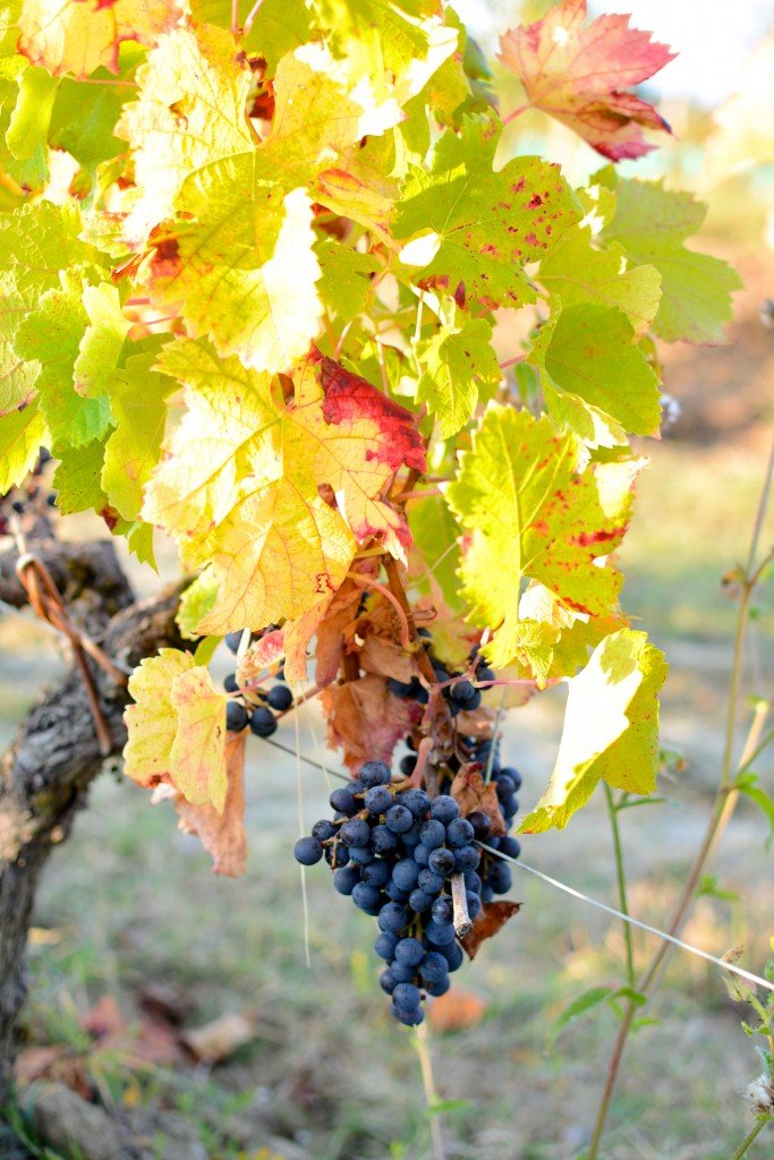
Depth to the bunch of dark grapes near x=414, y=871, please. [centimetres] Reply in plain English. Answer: The z-distance from the camera to the bunch of dark grapes near x=414, y=871 is 70.7 centimetres.
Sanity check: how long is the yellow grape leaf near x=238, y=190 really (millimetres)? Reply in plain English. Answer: Taking its longest dimension, the yellow grape leaf near x=238, y=190 measures about 141 millimetres.
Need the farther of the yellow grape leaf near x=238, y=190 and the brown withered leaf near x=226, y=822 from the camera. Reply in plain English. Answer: Out of the yellow grape leaf near x=238, y=190 and the brown withered leaf near x=226, y=822, the one further from the camera is the brown withered leaf.
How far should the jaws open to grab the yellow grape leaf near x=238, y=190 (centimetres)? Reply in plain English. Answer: Edge to edge, the yellow grape leaf near x=238, y=190 spans 9.7 centimetres.
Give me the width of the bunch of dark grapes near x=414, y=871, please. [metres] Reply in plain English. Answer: The width across the bunch of dark grapes near x=414, y=871 works out to 0.105 metres.
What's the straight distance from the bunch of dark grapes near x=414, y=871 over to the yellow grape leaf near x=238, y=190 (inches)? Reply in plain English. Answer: The segment joining the bunch of dark grapes near x=414, y=871 and the yellow grape leaf near x=238, y=190 has a length of 12.7 inches.
